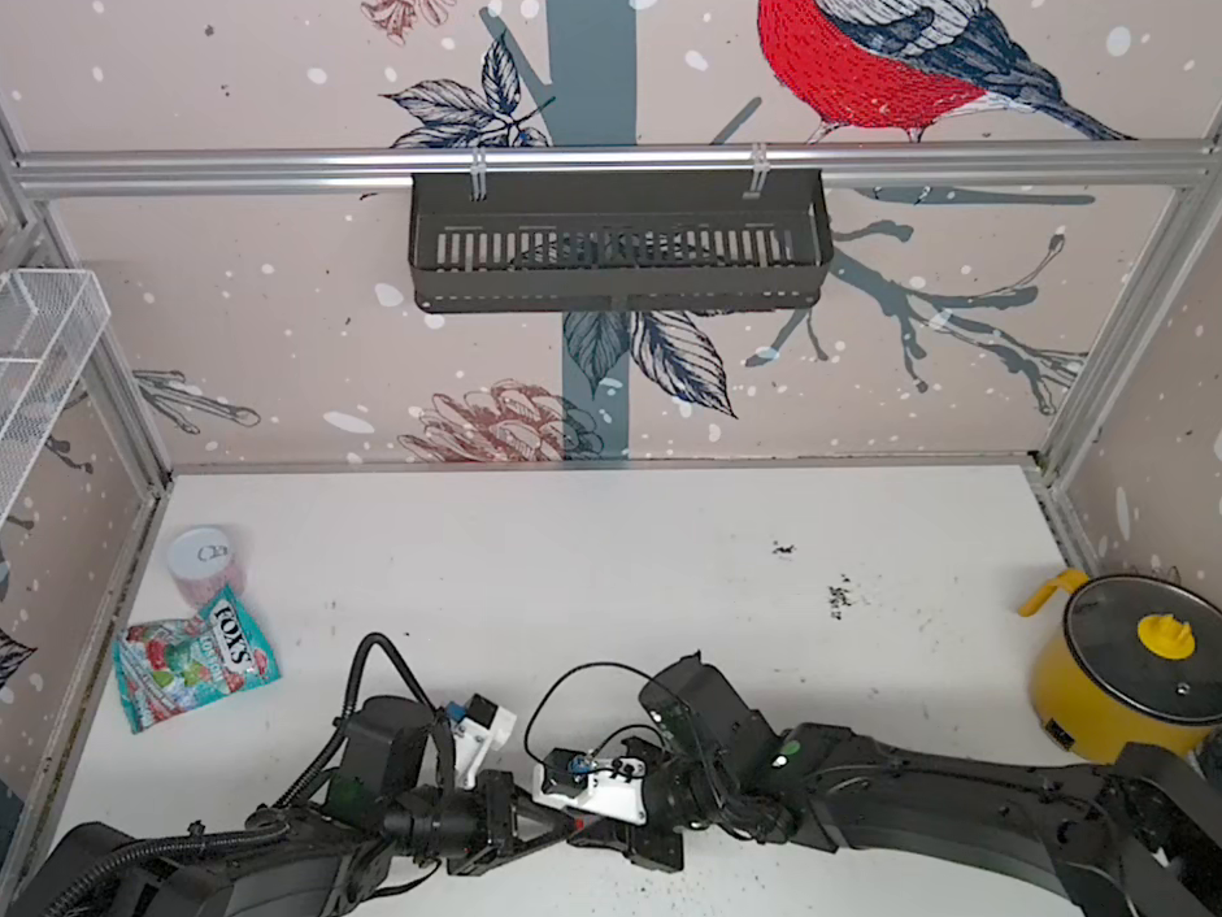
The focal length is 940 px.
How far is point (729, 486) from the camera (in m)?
1.245
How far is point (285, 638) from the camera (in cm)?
106.2
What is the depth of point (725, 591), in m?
1.112
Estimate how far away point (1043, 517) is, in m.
1.201
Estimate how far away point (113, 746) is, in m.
0.992
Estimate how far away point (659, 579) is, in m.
1.120
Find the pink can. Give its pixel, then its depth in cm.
(201, 561), 107.1 cm
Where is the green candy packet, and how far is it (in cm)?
(162, 668), 99.4 cm
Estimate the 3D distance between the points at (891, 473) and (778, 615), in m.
0.307
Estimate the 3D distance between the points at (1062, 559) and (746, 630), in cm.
41.8
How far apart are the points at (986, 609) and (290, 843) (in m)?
0.825
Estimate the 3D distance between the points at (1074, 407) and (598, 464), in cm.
60.9
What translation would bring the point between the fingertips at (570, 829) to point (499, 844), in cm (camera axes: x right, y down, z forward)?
-5.8, -1.3, -8.7
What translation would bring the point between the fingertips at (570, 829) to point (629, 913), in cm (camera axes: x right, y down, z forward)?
5.4, 8.6, 2.8
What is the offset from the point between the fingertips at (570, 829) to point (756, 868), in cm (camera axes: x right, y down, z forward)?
17.6, 5.2, 5.0
